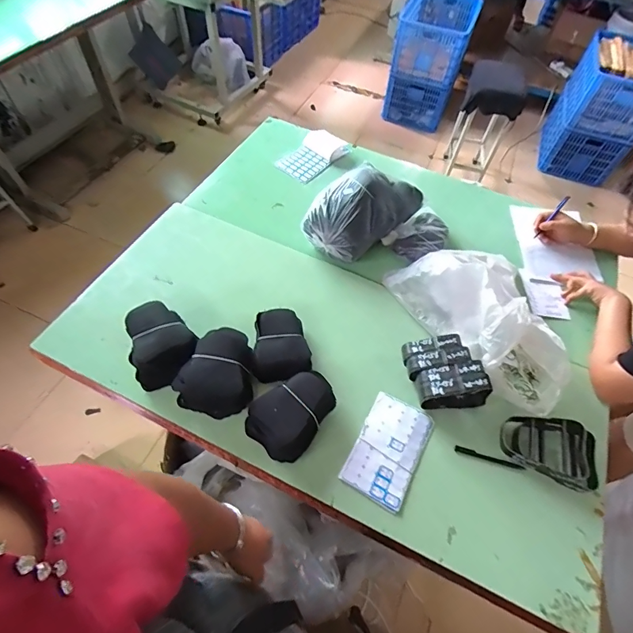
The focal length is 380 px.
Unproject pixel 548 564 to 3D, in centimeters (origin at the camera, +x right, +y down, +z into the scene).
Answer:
(41.3, 44.1, 68.2)

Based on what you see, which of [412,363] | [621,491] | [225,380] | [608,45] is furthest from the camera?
[608,45]

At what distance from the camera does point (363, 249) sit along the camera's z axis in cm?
97.3

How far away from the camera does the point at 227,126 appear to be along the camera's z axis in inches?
97.07

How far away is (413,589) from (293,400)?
3.133 feet

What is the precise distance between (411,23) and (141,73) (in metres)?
1.641

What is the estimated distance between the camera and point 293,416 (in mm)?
716

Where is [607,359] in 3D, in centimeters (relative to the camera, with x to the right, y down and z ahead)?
(63.0, 9.4, 82.9)

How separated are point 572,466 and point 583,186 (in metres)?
2.187

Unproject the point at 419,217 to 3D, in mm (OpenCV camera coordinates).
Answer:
(286, -276, 1068)

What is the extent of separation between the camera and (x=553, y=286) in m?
1.010

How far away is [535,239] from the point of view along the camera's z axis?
3.504 ft

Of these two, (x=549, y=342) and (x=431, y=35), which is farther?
(x=431, y=35)

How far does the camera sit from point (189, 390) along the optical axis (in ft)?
2.322

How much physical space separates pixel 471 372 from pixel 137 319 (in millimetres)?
677

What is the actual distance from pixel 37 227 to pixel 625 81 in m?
2.908

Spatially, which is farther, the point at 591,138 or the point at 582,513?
the point at 591,138

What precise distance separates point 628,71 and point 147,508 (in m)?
2.755

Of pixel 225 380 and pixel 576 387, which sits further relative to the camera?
pixel 576 387

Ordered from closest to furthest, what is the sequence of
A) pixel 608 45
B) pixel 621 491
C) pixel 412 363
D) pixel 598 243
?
pixel 412 363, pixel 598 243, pixel 621 491, pixel 608 45

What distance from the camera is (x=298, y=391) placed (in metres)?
0.758

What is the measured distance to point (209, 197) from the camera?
3.611ft

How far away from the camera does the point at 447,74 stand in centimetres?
229.4
